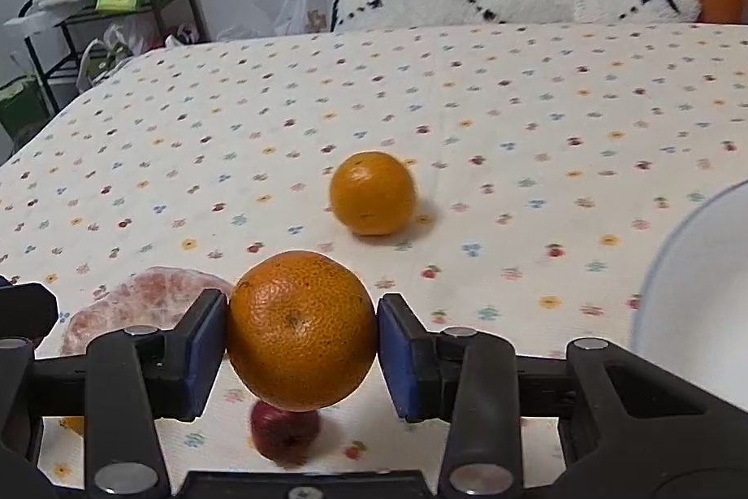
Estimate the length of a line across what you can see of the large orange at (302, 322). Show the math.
Physical size ≈ 3.6 cm
Edge pixels: (302, 251), (302, 410)
Size in the image = 410 − 251 = 159 px
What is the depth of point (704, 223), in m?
0.186
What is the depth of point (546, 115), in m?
0.332
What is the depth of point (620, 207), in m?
0.256
